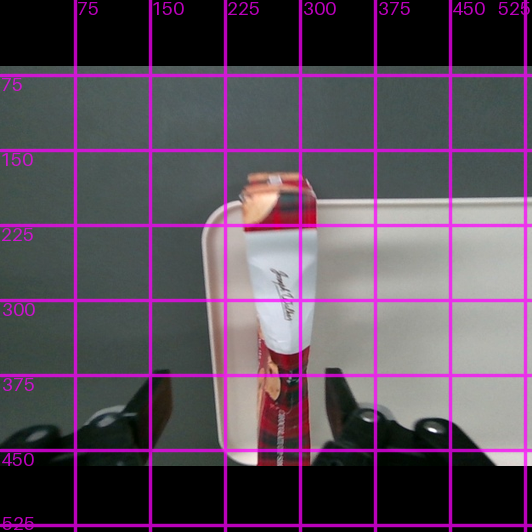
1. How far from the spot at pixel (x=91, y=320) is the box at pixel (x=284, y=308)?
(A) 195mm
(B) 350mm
A
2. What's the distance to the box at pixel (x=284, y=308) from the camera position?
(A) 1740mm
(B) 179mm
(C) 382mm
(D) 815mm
B
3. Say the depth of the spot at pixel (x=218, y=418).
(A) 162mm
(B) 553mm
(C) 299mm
C
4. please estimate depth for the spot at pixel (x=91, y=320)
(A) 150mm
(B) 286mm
B
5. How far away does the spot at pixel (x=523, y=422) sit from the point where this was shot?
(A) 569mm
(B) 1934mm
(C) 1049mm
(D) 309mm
D
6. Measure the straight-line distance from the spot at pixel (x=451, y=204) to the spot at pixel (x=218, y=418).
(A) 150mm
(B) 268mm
B
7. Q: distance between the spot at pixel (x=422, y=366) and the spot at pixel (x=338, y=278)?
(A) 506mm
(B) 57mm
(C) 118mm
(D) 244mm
C
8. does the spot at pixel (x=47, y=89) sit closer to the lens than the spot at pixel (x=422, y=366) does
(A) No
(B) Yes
B
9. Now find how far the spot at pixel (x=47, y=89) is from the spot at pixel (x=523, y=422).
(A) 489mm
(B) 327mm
A
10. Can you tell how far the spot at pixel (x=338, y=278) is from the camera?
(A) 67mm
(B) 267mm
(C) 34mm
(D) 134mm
B
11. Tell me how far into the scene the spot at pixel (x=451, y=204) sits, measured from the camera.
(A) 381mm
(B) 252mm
B
